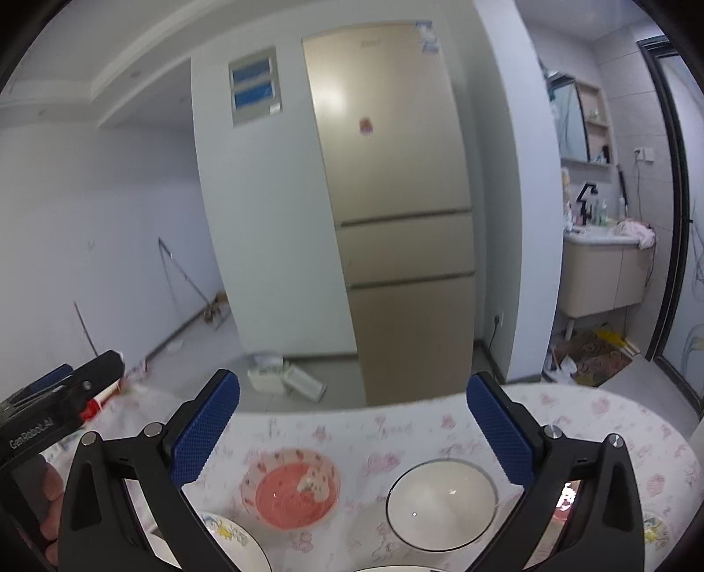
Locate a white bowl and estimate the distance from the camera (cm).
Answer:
(442, 504), 22.3 cm
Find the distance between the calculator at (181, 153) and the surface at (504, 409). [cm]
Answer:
Not in the image.
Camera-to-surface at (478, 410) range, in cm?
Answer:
9.2
